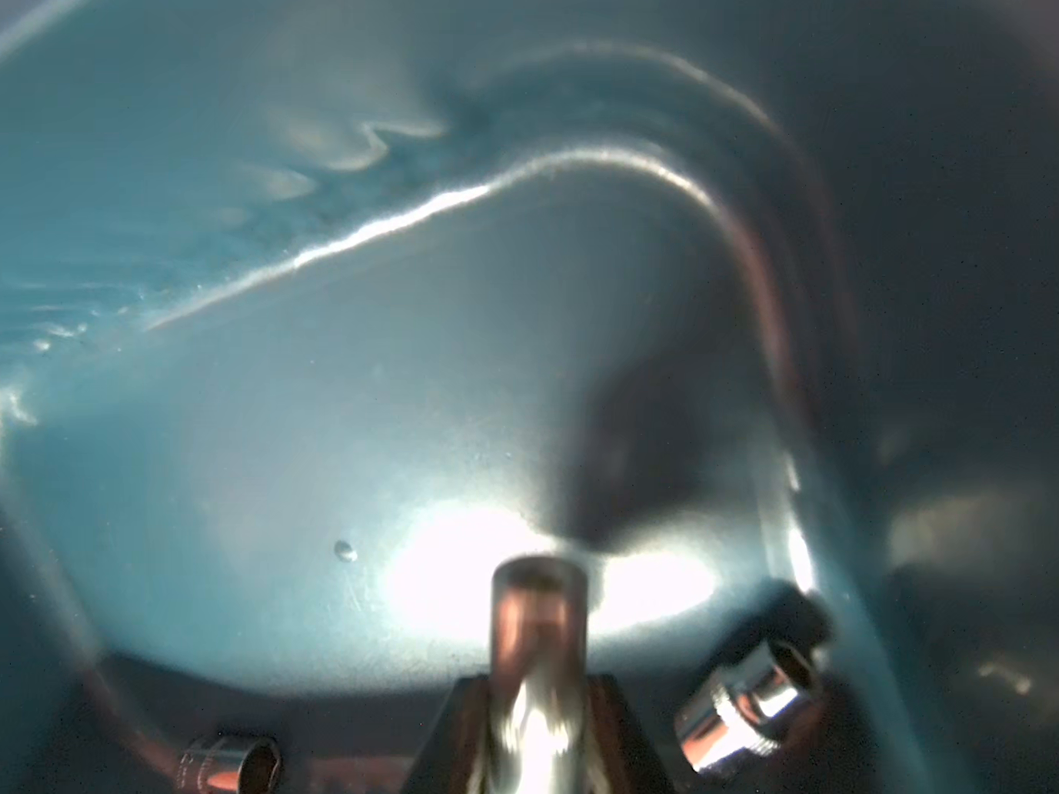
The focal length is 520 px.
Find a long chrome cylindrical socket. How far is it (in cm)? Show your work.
Pixel: (540, 586)
Endpoints: (490, 707), (585, 709)
Apparent size = sqrt((585 - 490)^2 + (709 - 707)^2) = 95 px
Actual size ≈ 1.5 cm
Depth = focal length * actual size / apparent size = 520 * 1.5 / 95 = 8.2 cm
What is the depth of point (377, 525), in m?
0.13
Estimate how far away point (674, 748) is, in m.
0.13
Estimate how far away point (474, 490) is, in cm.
11.9
